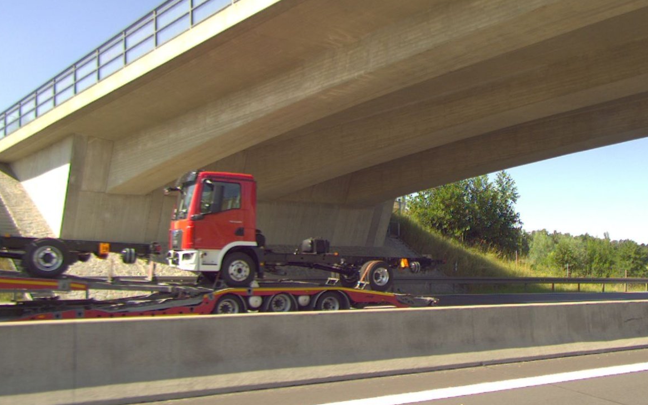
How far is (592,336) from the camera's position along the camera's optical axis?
846 cm

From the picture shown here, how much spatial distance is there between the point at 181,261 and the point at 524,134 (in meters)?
15.5

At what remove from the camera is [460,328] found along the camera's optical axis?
292 inches

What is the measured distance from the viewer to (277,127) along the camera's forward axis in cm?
1837

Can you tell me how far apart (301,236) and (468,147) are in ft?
42.2

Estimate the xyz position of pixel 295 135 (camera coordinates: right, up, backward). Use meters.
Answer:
(-1.16, 2.73, -23.96)

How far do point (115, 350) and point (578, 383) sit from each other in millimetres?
5103

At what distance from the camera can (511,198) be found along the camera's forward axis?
37.7 metres

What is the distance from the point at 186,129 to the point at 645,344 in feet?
51.5

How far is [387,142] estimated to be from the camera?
20520 mm

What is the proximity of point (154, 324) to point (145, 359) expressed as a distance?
1.18ft

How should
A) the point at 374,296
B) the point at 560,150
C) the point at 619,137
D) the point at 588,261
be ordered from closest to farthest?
the point at 374,296 < the point at 619,137 < the point at 560,150 < the point at 588,261

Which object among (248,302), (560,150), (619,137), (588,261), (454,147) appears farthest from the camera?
(588,261)

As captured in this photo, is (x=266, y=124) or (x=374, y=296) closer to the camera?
(x=374, y=296)

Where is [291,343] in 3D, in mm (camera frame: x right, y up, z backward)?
(-369, -1578, -6330)

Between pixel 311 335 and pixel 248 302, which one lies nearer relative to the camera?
pixel 311 335

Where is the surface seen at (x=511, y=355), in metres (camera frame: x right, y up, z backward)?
(2.70, -2.11, -7.53)

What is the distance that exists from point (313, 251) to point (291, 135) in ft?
36.3

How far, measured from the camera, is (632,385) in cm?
593

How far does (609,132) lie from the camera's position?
20.1m

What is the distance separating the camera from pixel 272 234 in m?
13.3

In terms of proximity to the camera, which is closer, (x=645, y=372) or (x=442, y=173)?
(x=645, y=372)

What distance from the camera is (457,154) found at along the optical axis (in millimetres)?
24421
